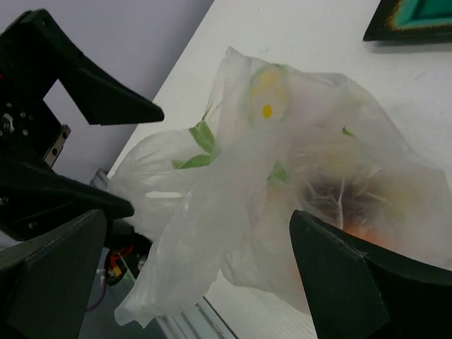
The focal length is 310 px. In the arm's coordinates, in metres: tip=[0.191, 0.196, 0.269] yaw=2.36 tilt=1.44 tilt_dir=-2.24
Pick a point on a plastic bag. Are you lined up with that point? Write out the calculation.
Plastic bag: pixel (390, 201)
Where the gripper would land, going straight down: (367, 290)
Offset right in the picture ≈ 0.048 m
Offset up in the picture ≈ 0.080 m
Picture right, in the arm's axes = (cos(yaw), sin(yaw)) = (cos(2.36), sin(2.36)) = (-0.710, 0.704)
Picture up, in the arm's axes = (-sin(yaw), cos(yaw)) = (-0.704, -0.710)
Move = offset right * picture right + offset up * picture up = 0.048 * (-0.710, 0.704) + 0.080 * (-0.704, -0.710) = (-0.090, -0.023) m
Target = tip + move = (0.191, 0.196) + (-0.090, -0.023) = (0.101, 0.173) m
Length of the move = sqrt((-0.090)^2 + (-0.023)^2) = 0.093 m
Lined up (within 0.02 m)? 0.093 >= 0.02, so no
